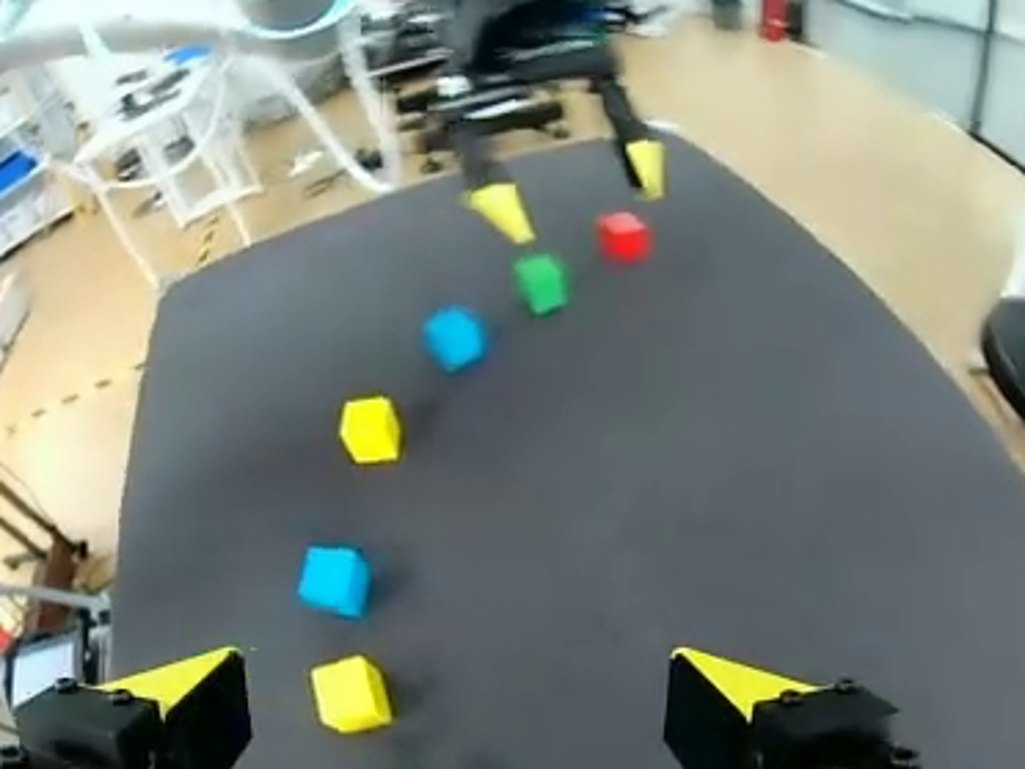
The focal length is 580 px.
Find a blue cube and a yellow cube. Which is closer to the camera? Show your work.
Blue cube: pixel (334, 577), depth ≈ 32.2 cm
Yellow cube: pixel (345, 687), depth ≈ 28.0 cm
Depths: 28.0 < 32.2
Closer to the camera: yellow cube
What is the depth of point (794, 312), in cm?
42.1
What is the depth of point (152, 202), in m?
2.90
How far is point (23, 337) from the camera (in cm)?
232.7
